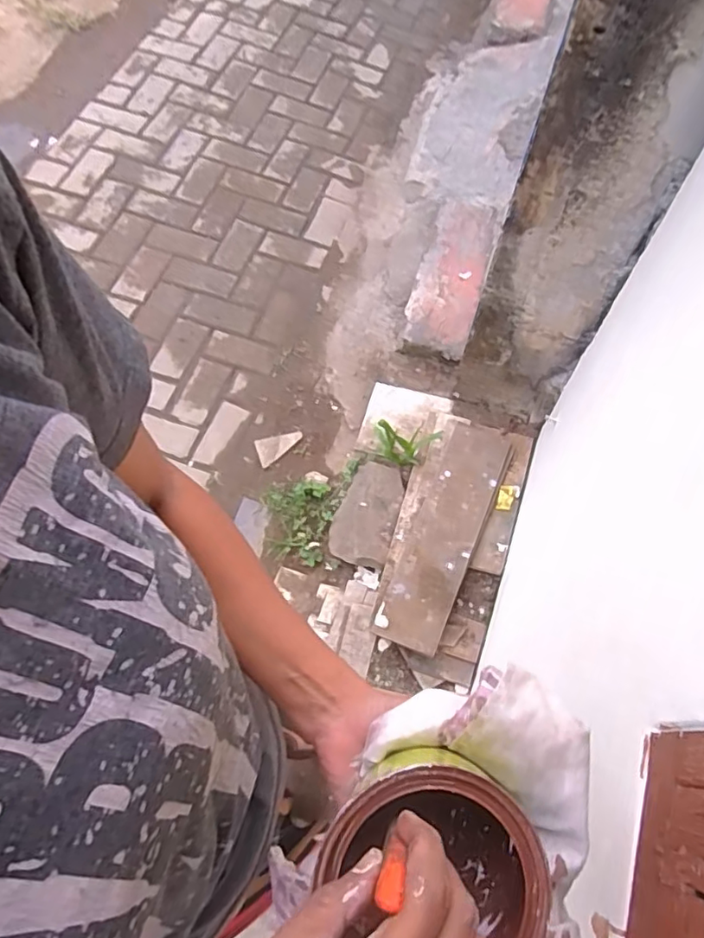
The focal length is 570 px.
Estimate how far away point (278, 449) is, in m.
1.56
